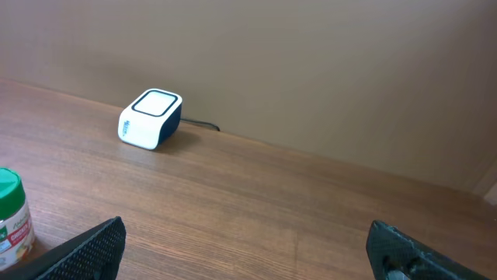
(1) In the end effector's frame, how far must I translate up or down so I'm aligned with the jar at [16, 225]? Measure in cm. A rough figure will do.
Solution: 10 down
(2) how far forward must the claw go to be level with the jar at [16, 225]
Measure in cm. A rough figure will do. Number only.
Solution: 11
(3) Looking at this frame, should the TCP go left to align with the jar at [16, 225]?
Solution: yes
